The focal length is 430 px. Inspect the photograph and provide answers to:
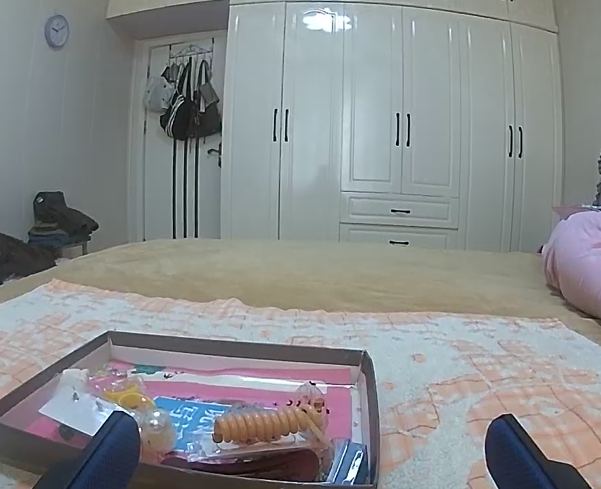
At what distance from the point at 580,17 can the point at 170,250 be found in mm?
2878

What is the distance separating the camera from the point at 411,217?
107.62 inches

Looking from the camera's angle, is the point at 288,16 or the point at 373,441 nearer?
the point at 373,441

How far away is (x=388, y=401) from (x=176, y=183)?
3278 millimetres

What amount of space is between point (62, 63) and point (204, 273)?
89.65 inches

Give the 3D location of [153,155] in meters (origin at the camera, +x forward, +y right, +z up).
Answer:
(3.399, -1.221, 0.763)

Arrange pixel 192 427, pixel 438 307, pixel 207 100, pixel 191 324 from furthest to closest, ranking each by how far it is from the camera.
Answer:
1. pixel 207 100
2. pixel 438 307
3. pixel 191 324
4. pixel 192 427

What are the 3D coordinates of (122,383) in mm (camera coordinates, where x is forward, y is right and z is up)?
(382, -178, -133)

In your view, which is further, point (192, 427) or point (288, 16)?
point (288, 16)

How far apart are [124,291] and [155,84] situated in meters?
3.007

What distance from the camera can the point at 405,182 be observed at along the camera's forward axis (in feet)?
8.925

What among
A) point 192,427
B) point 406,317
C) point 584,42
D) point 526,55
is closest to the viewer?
point 192,427

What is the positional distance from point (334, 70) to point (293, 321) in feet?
8.042

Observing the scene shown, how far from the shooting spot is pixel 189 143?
3.345 m

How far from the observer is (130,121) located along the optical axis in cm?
337.8

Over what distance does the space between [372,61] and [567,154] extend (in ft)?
4.830

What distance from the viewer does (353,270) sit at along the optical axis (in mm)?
1164

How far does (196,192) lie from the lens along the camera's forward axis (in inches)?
132.90

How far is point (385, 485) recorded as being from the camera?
260 mm

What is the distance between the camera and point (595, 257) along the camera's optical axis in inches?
28.43

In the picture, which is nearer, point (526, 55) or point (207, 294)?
point (207, 294)

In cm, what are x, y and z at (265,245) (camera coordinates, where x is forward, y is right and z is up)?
(169.9, -13.9, -0.2)

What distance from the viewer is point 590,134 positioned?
7.206 ft
